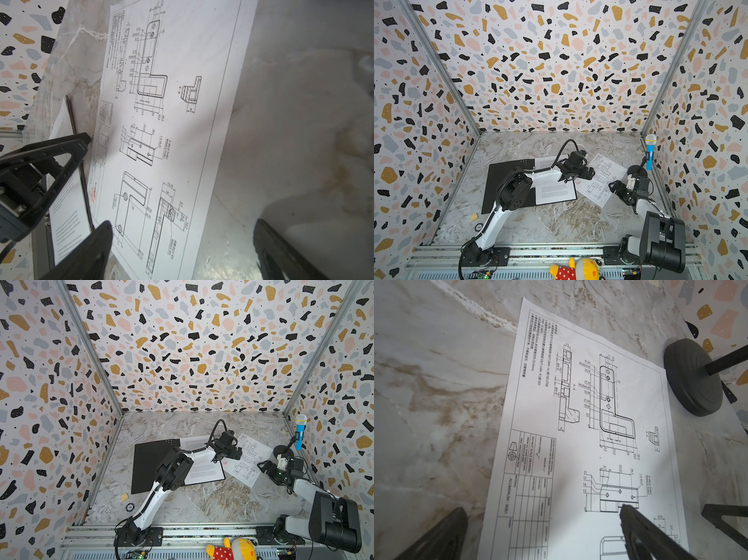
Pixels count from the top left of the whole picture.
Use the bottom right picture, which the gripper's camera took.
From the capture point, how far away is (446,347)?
10.8 cm

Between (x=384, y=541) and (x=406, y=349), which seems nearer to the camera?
(x=384, y=541)

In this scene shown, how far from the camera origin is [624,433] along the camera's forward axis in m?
0.175

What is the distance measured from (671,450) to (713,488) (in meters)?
0.091

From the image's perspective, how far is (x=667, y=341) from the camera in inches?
10.92

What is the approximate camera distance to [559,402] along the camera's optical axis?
14.4cm

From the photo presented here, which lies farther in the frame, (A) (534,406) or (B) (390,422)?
(A) (534,406)

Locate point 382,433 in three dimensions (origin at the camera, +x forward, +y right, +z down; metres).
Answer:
(0.079, -0.104, 0.007)

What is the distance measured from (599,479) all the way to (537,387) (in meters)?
0.095

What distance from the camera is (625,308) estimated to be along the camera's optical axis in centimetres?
24.3

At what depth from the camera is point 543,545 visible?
107 mm

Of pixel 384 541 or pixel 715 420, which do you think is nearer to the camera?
pixel 384 541

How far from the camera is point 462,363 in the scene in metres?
0.111

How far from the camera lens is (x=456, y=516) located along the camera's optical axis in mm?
77

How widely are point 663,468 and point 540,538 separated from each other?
0.157 metres

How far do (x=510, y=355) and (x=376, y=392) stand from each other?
9.1 cm

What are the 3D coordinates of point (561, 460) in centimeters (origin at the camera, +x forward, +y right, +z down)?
(13.0, -0.1, 3.2)
